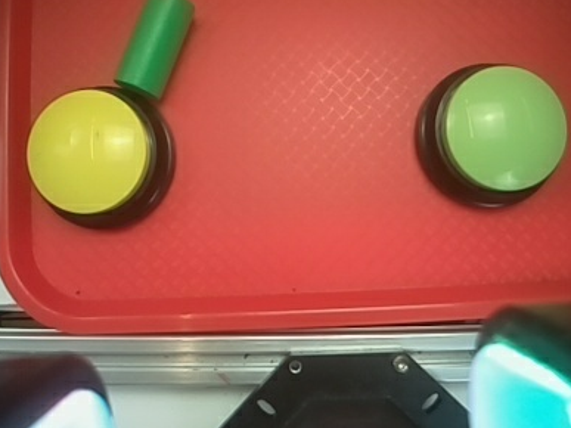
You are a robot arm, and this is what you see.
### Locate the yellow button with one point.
(92, 154)

